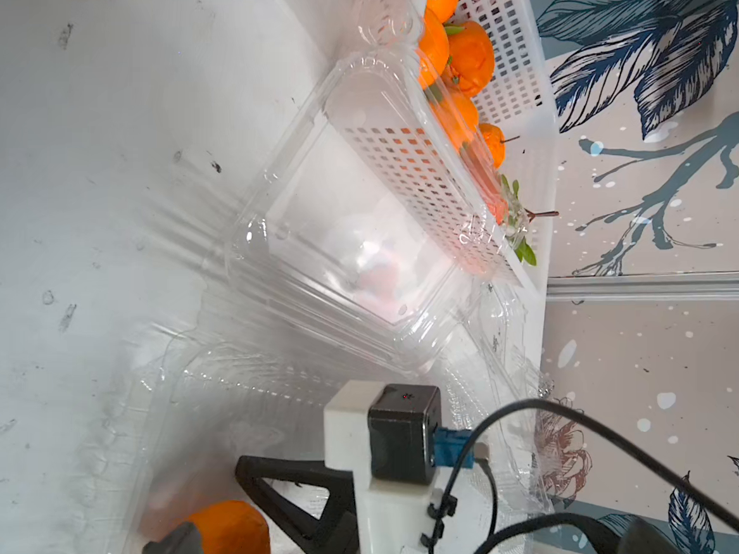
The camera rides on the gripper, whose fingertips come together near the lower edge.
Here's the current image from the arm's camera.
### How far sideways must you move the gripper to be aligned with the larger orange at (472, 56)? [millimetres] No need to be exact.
63 to the right

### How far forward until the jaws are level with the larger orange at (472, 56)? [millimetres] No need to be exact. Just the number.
416

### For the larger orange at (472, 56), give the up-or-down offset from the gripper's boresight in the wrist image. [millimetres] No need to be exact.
96 up

